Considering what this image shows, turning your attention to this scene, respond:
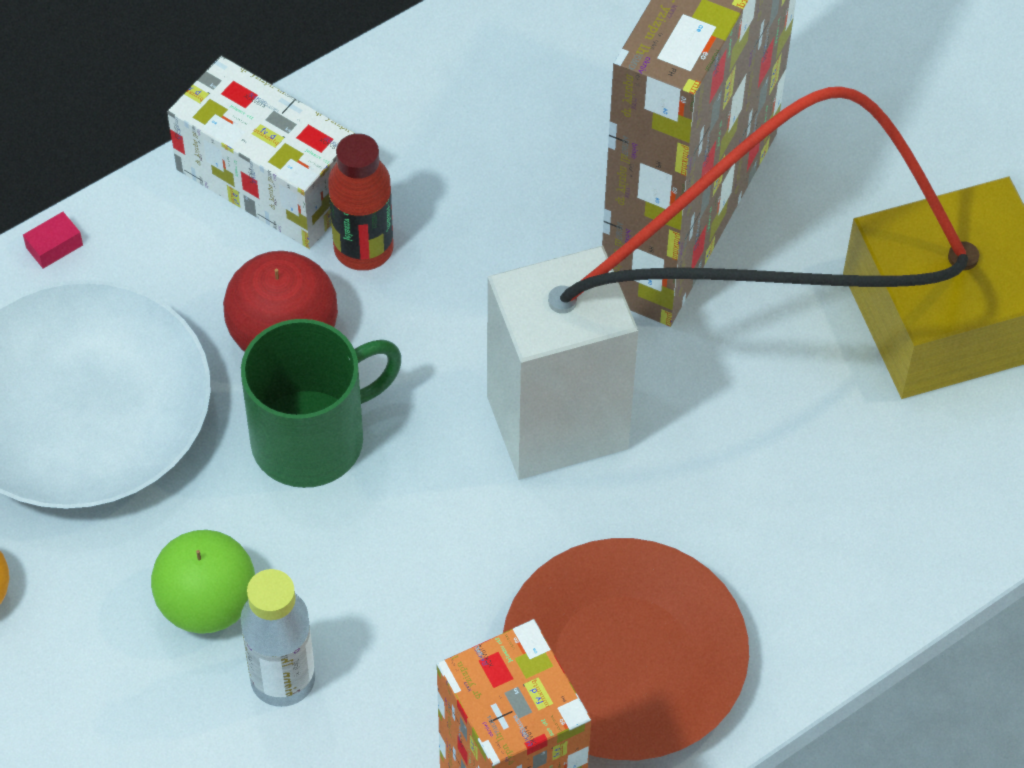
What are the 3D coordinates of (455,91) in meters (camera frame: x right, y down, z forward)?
(-0.043, -0.223, 2.188)

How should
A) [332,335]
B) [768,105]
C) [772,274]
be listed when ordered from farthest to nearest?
[768,105]
[332,335]
[772,274]

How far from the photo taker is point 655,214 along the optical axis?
1971mm

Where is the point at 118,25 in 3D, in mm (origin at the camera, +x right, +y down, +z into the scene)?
(-356, -324, 2593)

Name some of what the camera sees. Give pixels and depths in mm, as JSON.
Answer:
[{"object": "mug", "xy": [307, 384], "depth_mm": 2034}]

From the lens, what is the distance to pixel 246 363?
1.950 meters

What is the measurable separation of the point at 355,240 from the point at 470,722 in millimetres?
489

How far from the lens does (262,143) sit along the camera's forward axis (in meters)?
2.070

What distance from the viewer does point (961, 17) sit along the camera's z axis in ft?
7.317

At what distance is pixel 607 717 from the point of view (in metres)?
1.910

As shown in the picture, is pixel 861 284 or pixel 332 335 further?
pixel 332 335

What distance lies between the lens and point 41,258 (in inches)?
82.22

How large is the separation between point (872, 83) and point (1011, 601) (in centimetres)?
44.0

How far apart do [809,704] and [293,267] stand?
18.52 inches

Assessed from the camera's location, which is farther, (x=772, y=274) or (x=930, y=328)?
(x=930, y=328)

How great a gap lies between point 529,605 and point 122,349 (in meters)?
0.359

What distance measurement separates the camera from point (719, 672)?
6.291 feet

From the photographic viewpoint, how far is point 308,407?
2034 millimetres
